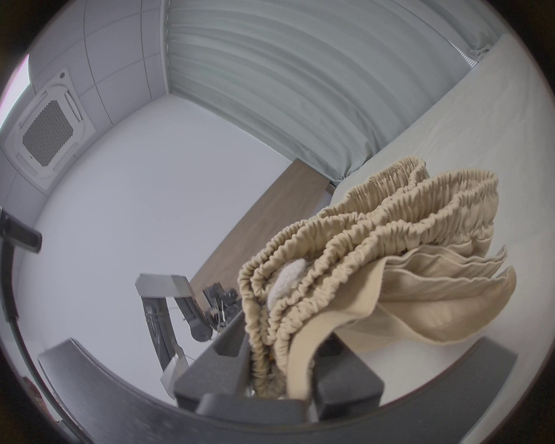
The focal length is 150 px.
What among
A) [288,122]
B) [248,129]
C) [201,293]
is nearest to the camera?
[201,293]

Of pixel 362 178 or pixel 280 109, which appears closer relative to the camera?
pixel 362 178

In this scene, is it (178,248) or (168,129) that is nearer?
(178,248)

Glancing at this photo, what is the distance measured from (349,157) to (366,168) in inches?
8.79

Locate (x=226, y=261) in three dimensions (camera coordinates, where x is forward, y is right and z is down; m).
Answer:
(0.915, -0.323, 0.249)

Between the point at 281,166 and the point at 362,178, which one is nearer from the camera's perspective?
the point at 362,178

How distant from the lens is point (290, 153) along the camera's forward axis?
1.345 meters

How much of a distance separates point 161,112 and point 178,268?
1.804 metres

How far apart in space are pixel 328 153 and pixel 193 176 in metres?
1.149

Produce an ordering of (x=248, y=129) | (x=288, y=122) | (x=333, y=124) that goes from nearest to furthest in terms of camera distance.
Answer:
(x=333, y=124) → (x=288, y=122) → (x=248, y=129)

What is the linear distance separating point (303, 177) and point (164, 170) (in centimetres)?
121.5

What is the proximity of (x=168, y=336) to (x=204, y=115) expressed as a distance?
1.896 m

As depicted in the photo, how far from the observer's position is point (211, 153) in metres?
1.210

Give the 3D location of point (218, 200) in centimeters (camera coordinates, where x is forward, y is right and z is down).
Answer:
(108.3, -43.6, -16.6)

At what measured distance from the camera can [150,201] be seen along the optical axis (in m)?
0.932

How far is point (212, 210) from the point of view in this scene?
3.426 feet

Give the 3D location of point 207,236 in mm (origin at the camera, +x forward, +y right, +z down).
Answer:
(972, -473, 91)

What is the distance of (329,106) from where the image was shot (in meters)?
0.866

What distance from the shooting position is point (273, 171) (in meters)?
1.308

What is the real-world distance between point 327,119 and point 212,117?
121.9 centimetres

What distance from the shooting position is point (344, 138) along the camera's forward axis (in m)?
1.003

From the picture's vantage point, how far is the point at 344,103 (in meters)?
0.816

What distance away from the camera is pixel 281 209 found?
1.140 metres
